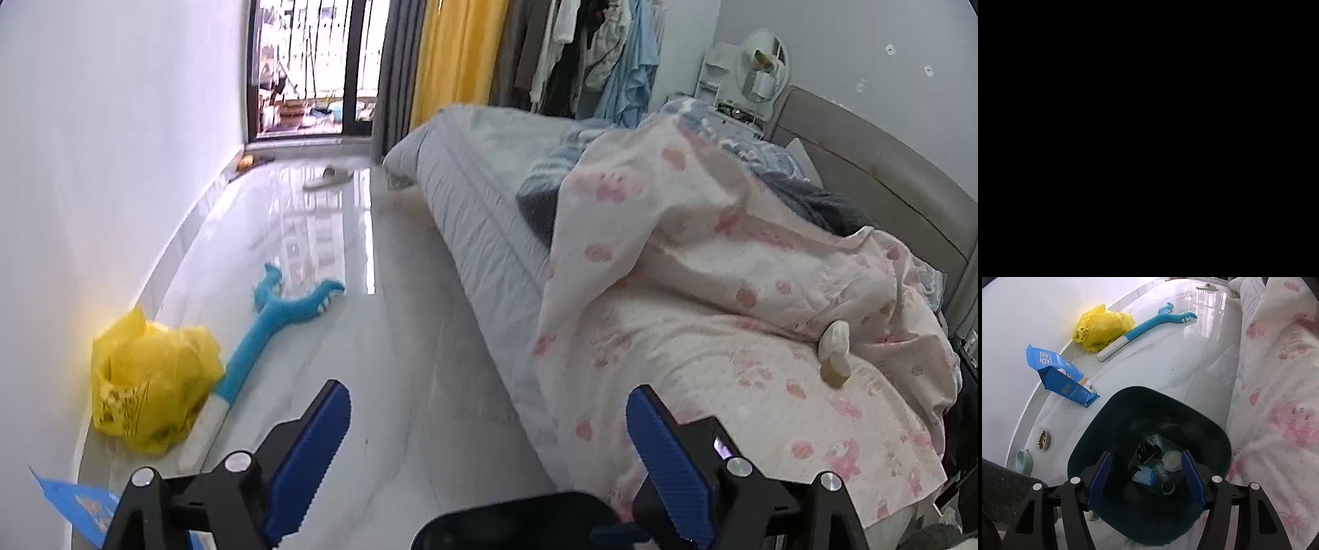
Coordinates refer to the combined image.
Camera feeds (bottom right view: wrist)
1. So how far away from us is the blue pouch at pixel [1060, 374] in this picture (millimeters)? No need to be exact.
About 370 mm from the camera.
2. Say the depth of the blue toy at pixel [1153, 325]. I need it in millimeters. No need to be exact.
It's 683 mm away.
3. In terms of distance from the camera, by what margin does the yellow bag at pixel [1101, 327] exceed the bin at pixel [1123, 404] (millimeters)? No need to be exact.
The gap is 313 mm.
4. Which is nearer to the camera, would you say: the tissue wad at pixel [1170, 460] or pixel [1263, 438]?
Pixel [1263, 438] is nearer.
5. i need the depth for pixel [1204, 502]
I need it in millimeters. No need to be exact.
60 mm.
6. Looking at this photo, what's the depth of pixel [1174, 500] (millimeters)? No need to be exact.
The depth is 349 mm.
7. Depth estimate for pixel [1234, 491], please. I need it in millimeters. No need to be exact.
64 mm from the camera.
